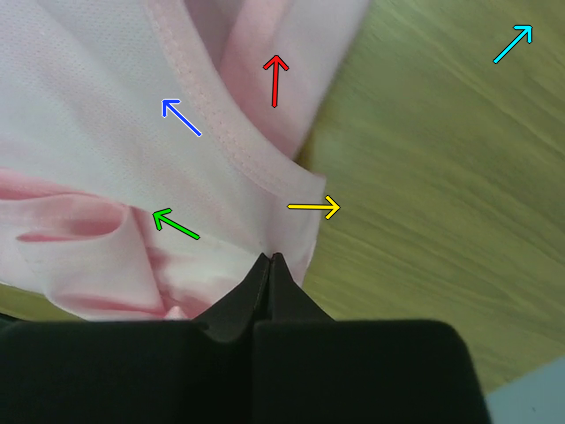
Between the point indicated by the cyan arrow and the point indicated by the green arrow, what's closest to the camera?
point indicated by the cyan arrow
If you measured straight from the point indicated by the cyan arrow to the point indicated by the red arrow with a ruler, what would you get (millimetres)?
102
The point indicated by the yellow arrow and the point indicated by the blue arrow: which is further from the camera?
point indicated by the yellow arrow
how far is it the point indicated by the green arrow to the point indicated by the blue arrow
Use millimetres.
63
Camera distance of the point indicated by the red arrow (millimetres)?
140
